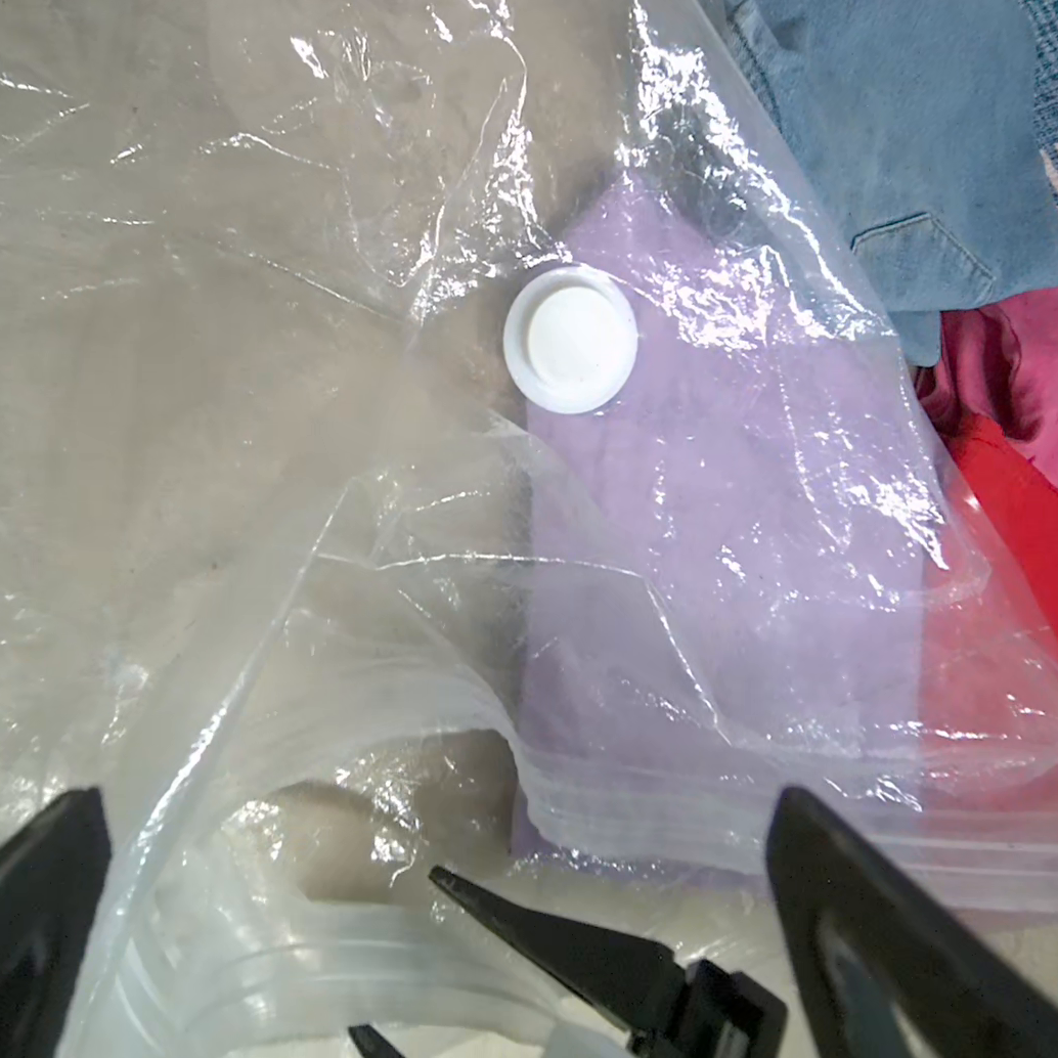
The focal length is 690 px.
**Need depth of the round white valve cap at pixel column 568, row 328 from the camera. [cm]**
Approximately 28.5 cm.

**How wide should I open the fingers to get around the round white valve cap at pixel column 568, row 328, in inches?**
roughly 2.3 in

